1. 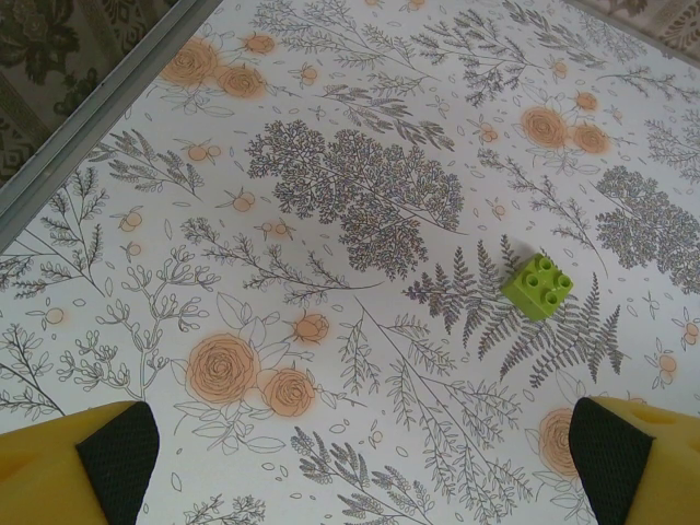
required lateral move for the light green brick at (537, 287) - Right
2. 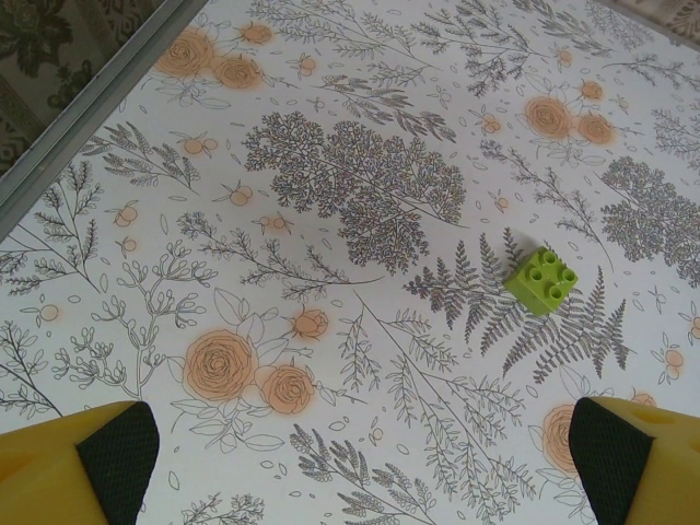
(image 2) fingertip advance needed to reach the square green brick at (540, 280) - 16.7 cm
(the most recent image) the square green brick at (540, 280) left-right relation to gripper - Right
